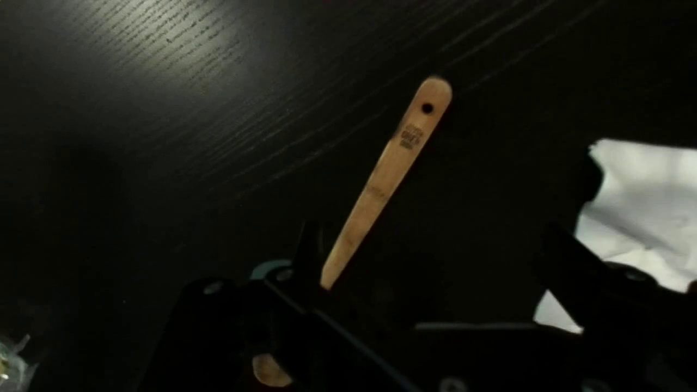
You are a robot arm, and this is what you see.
i need the depth for the spot at (98, 104)
Measure in cm.
Approximately 30.1 cm.

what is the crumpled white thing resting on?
it's resting on the dark table.

Distance, the spot at (40, 135) to the wooden spoon at pixel (386, 177) in cm?
27.6 cm or so.

Is the spot at (500, 291) in front of the spot at (414, 34), as seen from the camera? Answer yes or no.
No.

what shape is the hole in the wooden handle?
the hole is round.

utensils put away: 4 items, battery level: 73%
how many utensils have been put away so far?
4 items have been put away.

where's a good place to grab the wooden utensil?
around the middle of its handle

